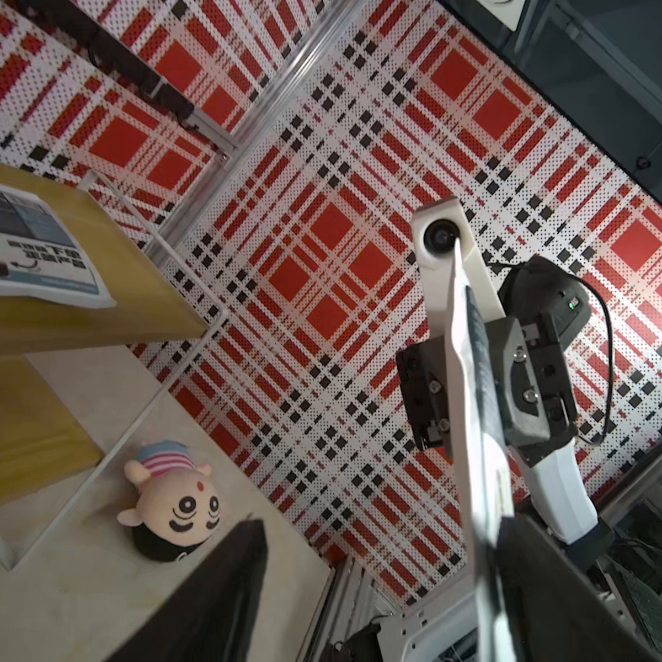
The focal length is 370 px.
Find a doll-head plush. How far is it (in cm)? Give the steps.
Pixel: (174, 518)
Endpoints: (128, 462), (205, 539)
Apparent span = √((205 - 128)² + (539 - 462)²) = 109 px
Actual span ≈ 15.1 cm
Depth = focal length × actual span / apparent span = 370 × 15.1 / 109 = 51.3 cm
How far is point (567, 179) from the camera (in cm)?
72.9
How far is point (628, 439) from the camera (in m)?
0.74
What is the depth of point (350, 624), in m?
0.68
